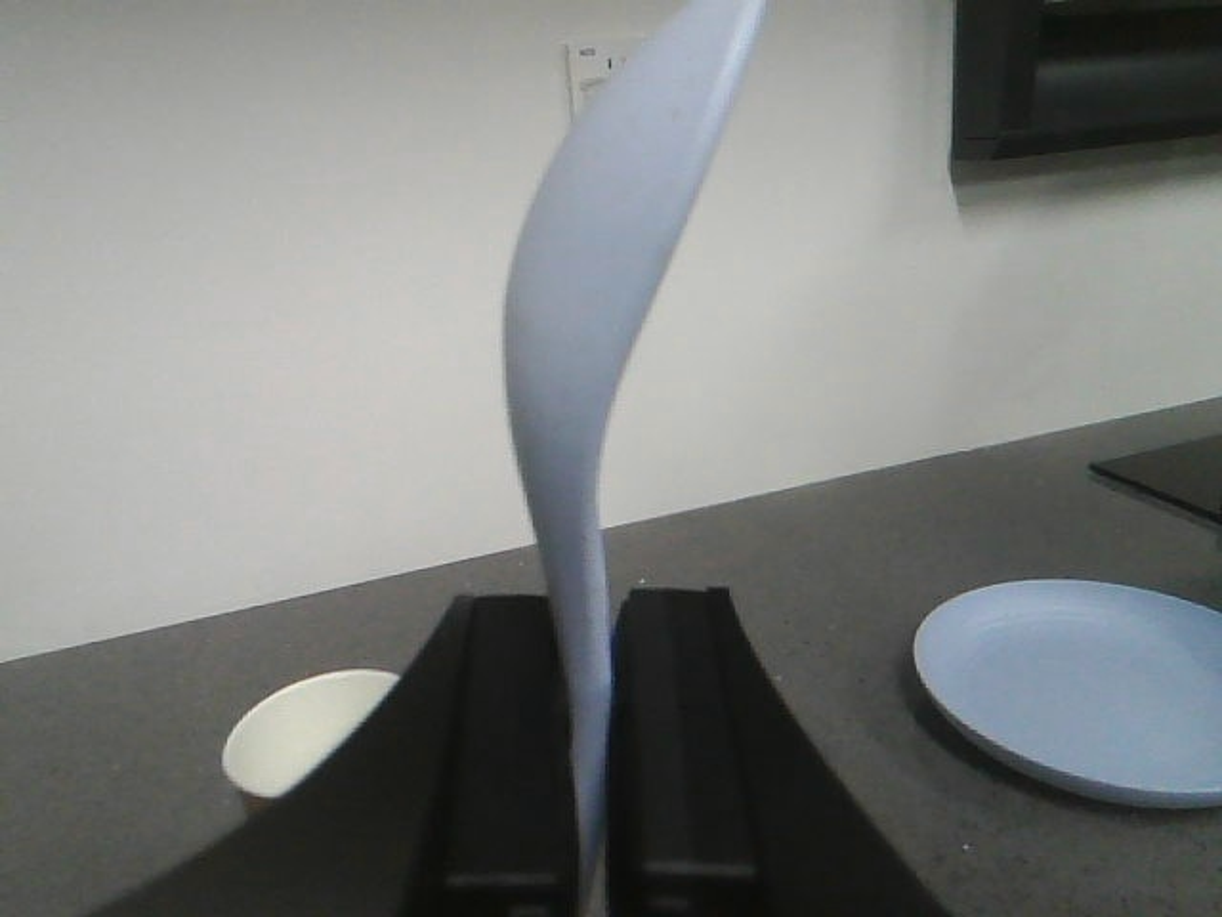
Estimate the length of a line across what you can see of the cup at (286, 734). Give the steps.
Real span: about 7.7 cm
Edges: (233, 782), (360, 669)
Span in the image = sqrt((360 - 233)^2 + (782 - 669)^2) = 170 px
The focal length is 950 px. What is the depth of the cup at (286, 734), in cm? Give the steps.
Distance = focal length * real span / span in the image = 950 * 7.7 / 170 = 43.0 cm
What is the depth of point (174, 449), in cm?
77.9
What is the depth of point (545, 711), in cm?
9.5
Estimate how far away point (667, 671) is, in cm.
10.1
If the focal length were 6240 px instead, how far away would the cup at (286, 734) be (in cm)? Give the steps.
Distance = focal length * real span / span in the image = 6240 * 7.7 / 170 = 282.6 cm
